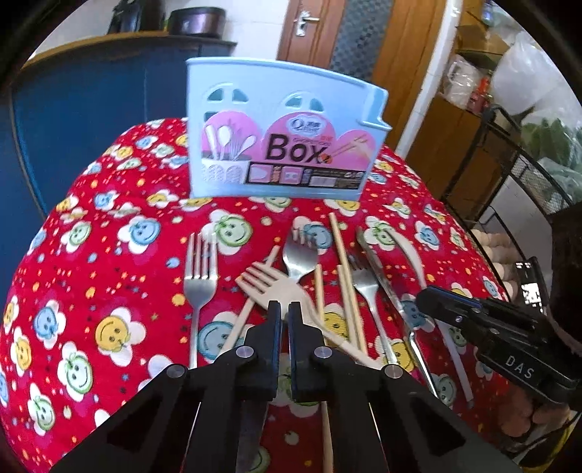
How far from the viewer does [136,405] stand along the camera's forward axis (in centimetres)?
4.4

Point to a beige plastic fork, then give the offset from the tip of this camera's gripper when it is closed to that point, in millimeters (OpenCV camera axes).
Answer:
(276, 282), offset (-6, -13, 14)

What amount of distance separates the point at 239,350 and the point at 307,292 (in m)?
0.086

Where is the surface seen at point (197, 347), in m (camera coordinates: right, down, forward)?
(-0.053, 0.058, 0.117)

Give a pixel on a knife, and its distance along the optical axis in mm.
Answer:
[382,276], 177 mm

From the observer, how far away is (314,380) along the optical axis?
0.070 metres

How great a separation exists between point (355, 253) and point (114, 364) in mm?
203

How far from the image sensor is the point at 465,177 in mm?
628

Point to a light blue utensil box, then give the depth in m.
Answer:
(284, 131), 0.163 m

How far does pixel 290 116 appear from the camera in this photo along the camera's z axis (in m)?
0.155

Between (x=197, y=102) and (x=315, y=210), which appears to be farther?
(x=315, y=210)

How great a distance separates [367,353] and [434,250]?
158 millimetres

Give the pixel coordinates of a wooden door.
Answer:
[349,32]

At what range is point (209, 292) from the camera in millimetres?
145

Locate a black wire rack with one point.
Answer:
[509, 174]

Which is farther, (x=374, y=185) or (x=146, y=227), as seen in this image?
(x=374, y=185)

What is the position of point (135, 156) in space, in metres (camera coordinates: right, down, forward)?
(-0.222, -0.137, 0.257)

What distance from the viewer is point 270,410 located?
0.329 ft

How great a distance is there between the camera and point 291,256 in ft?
0.499

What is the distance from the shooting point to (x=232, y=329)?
0.127 metres

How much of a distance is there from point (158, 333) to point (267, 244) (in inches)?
4.09

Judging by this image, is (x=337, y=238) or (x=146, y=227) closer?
(x=146, y=227)
